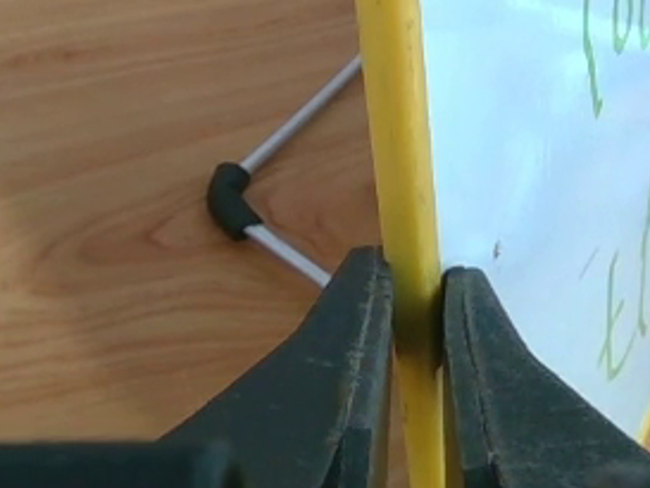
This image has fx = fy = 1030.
- foreground pick, the spot at (151,198) vs the spot at (313,122): spot at (151,198)
- the spot at (253,22) depth (from camera) (millimeters): 364
- the spot at (282,232) z distance from camera (millimeters): 321
- distance camera to the spot at (77,367) (millimeters): 269
